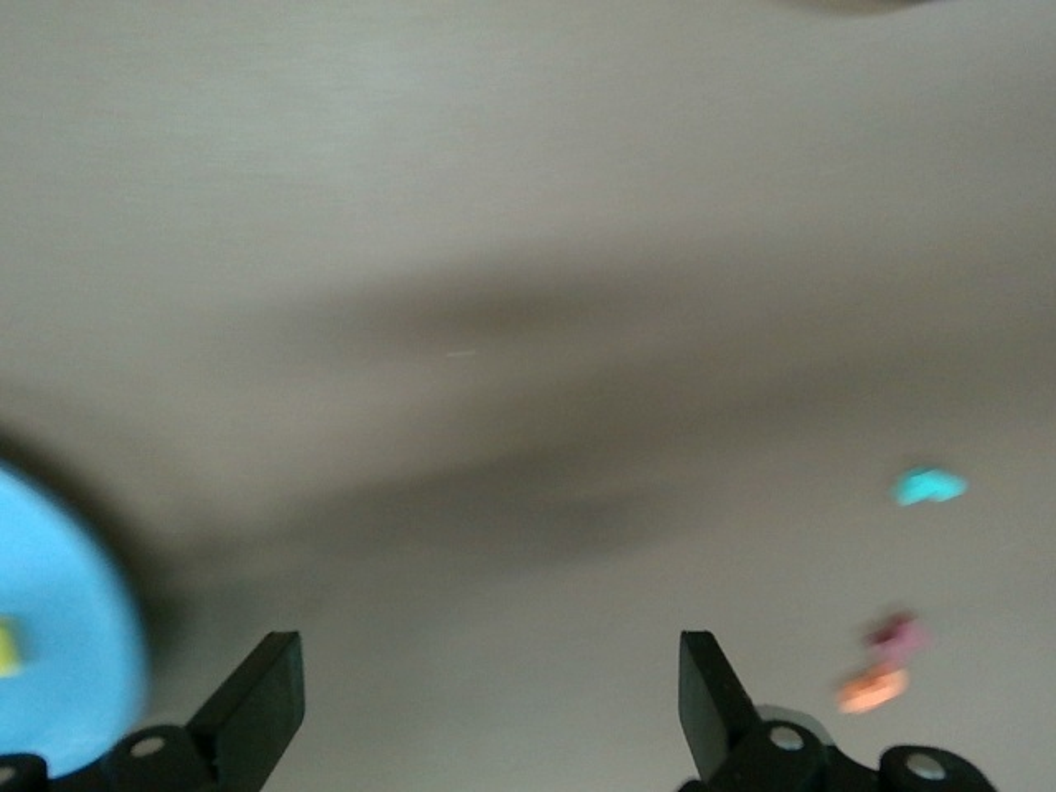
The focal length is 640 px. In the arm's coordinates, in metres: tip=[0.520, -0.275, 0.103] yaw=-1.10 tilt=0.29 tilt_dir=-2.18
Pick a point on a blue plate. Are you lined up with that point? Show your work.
Blue plate: at (71, 631)
Where the gripper would land: (470, 462)
Error right in the picture ≈ -0.163 m
Error up in the picture ≈ -0.055 m
Picture right, in the arm's axes = (cos(yaw), sin(yaw)) = (cos(-1.10), sin(-1.10)) = (0.454, -0.891)
Picture up, in the arm's axes = (-sin(yaw), cos(yaw)) = (0.891, 0.454)
Move = error right · picture right + error up · picture up = -0.163 · (0.454, -0.891) + (-0.055) · (0.891, 0.454) = (-0.123, 0.120) m
Goal = tip + move = (0.520, -0.275) + (-0.123, 0.120) = (0.397, -0.155) m
Distance to move = √((-0.123)² + 0.120²) = 0.172 m
Lined up (within 0.02 m)? 0.172 ≥ 0.02, so no
